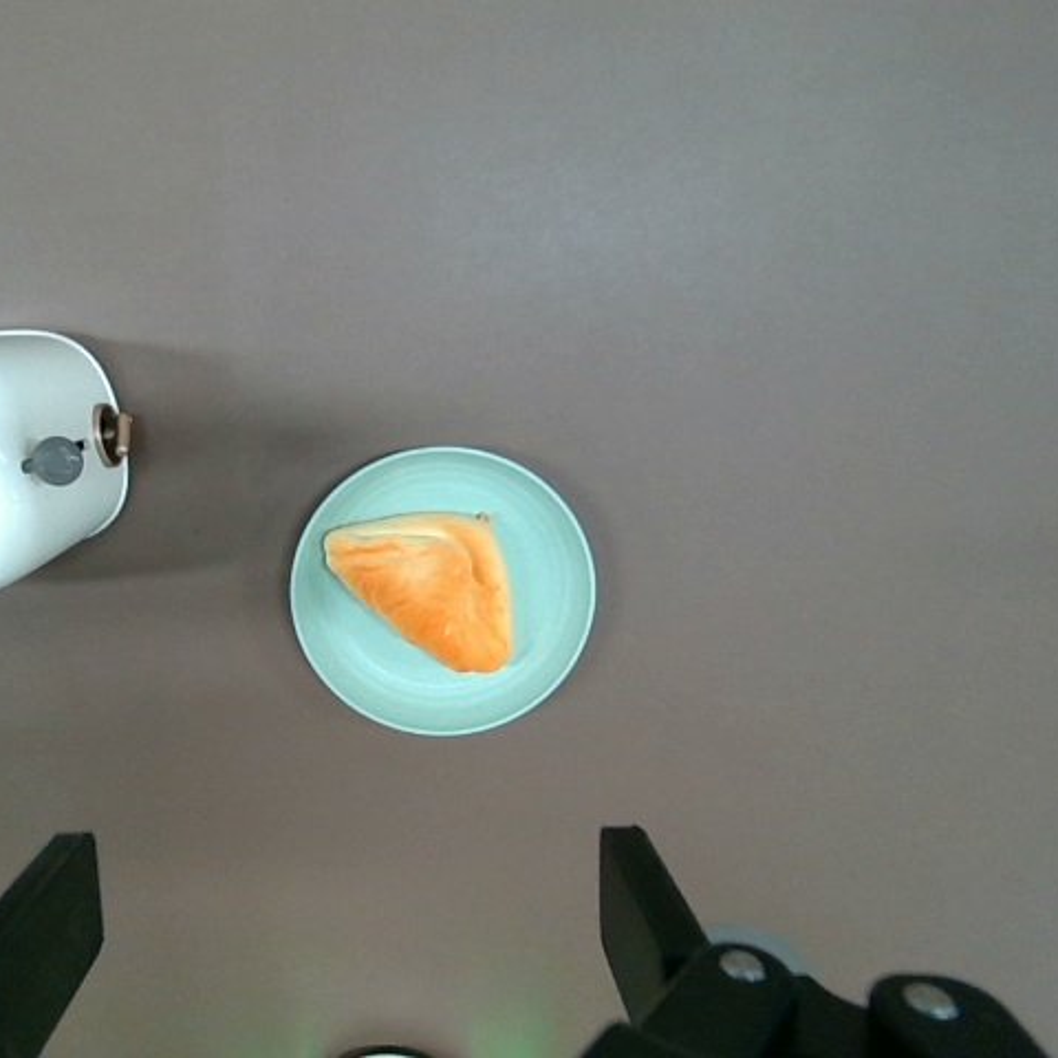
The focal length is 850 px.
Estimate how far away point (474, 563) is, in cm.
54.2
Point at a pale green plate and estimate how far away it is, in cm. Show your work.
Pixel: (369, 666)
Endpoints: (292, 591), (594, 591)
Size in the image = 594 - 292 = 302 px
Real size ≈ 20.0 cm
Depth = focal length * real size / size in the image = 850 * 20.0 / 302 = 56.3 cm
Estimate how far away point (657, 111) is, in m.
0.505
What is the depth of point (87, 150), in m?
0.515
